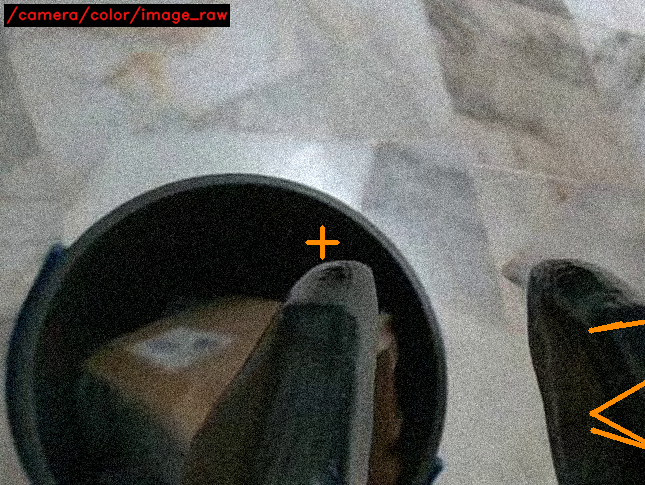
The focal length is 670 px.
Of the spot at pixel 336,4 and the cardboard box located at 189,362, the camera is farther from the spot at pixel 336,4.
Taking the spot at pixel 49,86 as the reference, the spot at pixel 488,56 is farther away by 0.219 meters.
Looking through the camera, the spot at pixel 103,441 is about 0.548 meters away.
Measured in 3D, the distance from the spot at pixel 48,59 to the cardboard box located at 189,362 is 0.479 meters.
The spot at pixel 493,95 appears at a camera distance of 0.998 meters.
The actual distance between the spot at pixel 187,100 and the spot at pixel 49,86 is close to 0.152 meters.
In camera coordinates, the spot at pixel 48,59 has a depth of 0.818 meters.
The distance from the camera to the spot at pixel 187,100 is 0.846 meters.
